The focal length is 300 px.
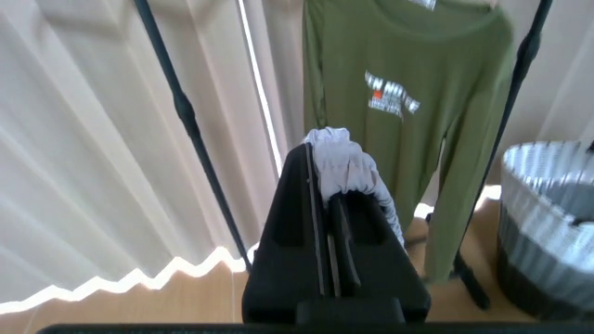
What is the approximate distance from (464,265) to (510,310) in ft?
0.617

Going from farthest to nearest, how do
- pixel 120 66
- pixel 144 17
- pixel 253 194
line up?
pixel 253 194, pixel 120 66, pixel 144 17

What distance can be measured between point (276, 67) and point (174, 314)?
1025 millimetres

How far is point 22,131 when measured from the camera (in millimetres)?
731

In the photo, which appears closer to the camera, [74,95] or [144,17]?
[144,17]

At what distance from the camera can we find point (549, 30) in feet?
2.518

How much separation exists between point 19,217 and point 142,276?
0.508 metres

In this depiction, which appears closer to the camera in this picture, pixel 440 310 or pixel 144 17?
pixel 144 17

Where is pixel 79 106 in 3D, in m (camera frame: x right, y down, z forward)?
(-0.509, -0.146, 0.713)

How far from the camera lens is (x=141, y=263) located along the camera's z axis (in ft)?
3.997

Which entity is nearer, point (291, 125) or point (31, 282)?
point (291, 125)

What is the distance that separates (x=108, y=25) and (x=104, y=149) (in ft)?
1.150

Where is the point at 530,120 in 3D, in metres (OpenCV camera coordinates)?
(0.764, -0.154, 0.966)

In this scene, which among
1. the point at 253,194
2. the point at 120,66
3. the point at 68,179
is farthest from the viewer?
the point at 253,194

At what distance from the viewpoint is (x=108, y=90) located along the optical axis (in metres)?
0.700

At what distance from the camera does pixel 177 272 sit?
1.297m

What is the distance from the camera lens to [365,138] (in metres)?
0.625

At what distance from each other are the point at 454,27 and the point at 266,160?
0.647 m

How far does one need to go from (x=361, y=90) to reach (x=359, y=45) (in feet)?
0.274

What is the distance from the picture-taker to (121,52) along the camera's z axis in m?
0.634

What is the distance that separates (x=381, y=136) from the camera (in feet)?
1.942

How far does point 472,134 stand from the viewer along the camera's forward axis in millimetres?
458

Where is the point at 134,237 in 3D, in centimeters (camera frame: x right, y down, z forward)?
(-58.3, 25.7, 109.8)
